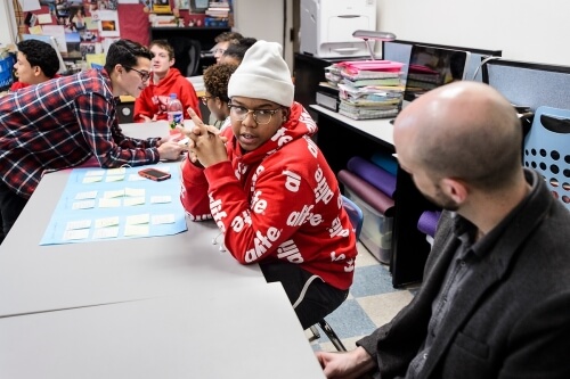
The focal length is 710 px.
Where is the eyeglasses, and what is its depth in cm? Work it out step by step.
Position in the image: (255, 113)
Edge pixels: (229, 109), (278, 110)
Span in the image = √((278 − 229)² + (110 − 109)²) = 49 px
Actual span ≈ 15.5 cm
Distance from the camera = focal length × actual span / span in the image = 710 × 15.5 / 49 = 224.6 cm
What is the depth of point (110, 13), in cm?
484.6
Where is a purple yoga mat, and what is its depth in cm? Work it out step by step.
Position in the image: (367, 192)
Edge pixels: (339, 172), (392, 212)
Span in the image = √((392 − 339)² + (212 − 172)²) = 66 px
Actual span ≈ 31.5 cm
Distance from the camera = focal length × actual span / span in the image = 710 × 31.5 / 66 = 338.9 cm
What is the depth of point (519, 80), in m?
2.779
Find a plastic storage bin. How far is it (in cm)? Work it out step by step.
Position in the image: (374, 229)
Edge pixels: (347, 186), (389, 263)
Span in the image = √((389 − 347)² + (263 − 186)²) = 88 px
Actual span ≈ 41.5 cm
Distance from the camera = focal length × actual span / span in the image = 710 × 41.5 / 88 = 334.8 cm
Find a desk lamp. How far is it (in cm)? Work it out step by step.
Position in the image: (373, 36)
Edge pixels: (352, 35), (395, 39)
Span in the image = √((395 − 352)² + (39 − 35)²) = 43 px
Actual span ≈ 21.2 cm
Distance from the camera = focal length × actual span / span in the image = 710 × 21.2 / 43 = 350.0 cm
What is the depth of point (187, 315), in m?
1.977
